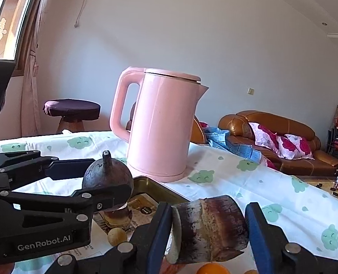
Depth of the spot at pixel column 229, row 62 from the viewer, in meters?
2.629 m or so.
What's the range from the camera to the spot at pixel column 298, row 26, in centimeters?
About 268.3 cm.
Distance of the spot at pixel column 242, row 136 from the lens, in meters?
Maybe 2.434 m.
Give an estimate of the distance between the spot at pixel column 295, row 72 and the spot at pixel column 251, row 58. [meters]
The distance is about 0.940 m.
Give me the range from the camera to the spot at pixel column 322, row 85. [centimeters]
The camera is 314.0 cm from the spot at pixel column 322, row 85.
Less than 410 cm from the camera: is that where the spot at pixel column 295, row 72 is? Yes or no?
yes
